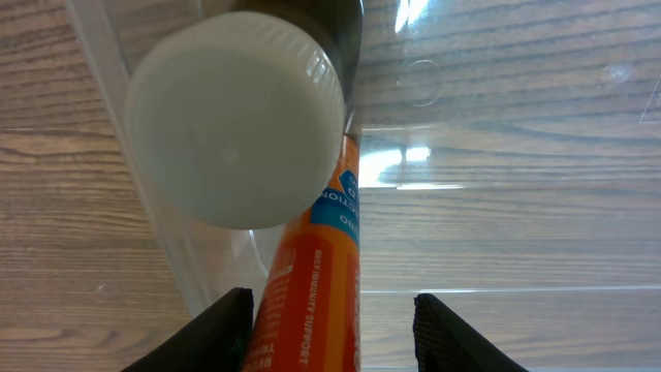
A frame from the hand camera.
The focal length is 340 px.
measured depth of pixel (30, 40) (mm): 148
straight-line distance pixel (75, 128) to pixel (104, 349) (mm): 196
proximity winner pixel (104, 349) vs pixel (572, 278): pixel (572, 278)
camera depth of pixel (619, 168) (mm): 170
